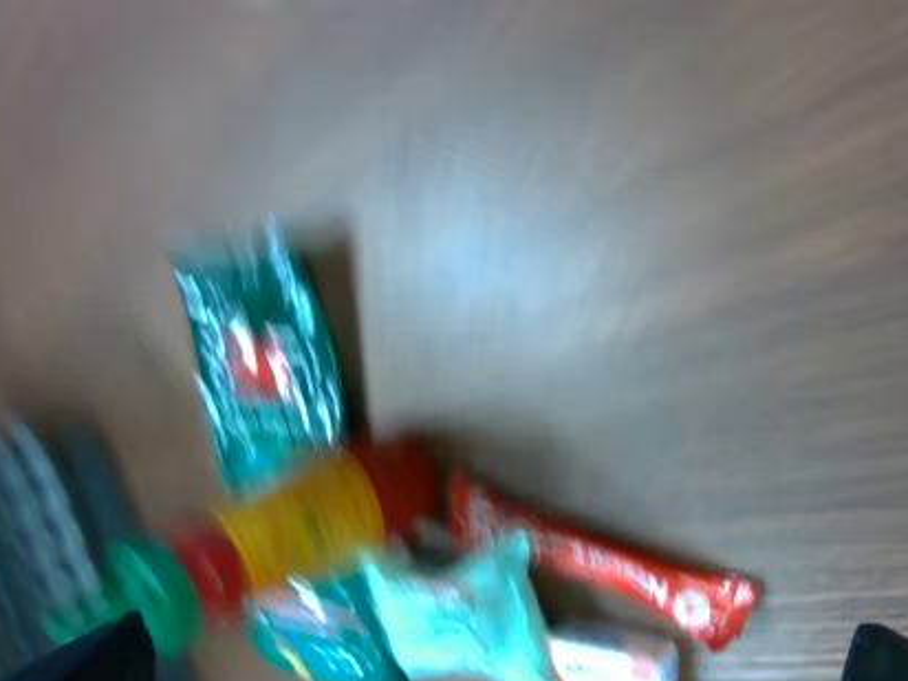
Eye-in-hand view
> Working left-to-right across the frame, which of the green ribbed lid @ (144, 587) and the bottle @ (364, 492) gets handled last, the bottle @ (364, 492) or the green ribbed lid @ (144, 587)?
the bottle
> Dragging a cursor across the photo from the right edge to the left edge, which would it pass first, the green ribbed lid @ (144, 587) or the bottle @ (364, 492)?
the bottle
